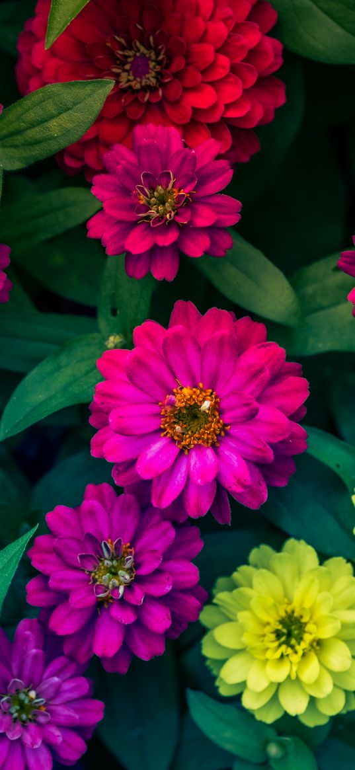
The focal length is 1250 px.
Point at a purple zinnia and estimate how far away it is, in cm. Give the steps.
Location: (116, 577)
Edge pixels: (59, 505), (164, 647)
Apparent span = √((164 − 59)² + (647 − 505)²) = 177 px
True span ≈ 5.3 cm
Depth = focal length × true span ÷ apparent span = 1250 × 5.3 ÷ 177 = 37.4 cm
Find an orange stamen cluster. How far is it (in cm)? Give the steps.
Location: (192, 418)
Edge pixels: (168, 395), (216, 440)
Apparent span = √((216 − 168)² + (440 − 395)²) = 66 px
True span ≈ 1.9 cm
Depth = focal length × true span ÷ apparent span = 1250 × 1.9 ÷ 66 = 36.0 cm
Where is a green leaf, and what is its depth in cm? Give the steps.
Location: (252, 283)
Edge pixels: (203, 256), (300, 316)
Apparent span = √((300 − 203)² + (316 − 256)²) = 114 px
True span ≈ 3.7 cm
Depth = focal length × true span ÷ apparent span = 1250 × 3.7 ÷ 114 = 40.6 cm
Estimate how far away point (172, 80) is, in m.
0.40
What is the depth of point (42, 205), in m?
0.42
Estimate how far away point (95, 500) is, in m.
0.38
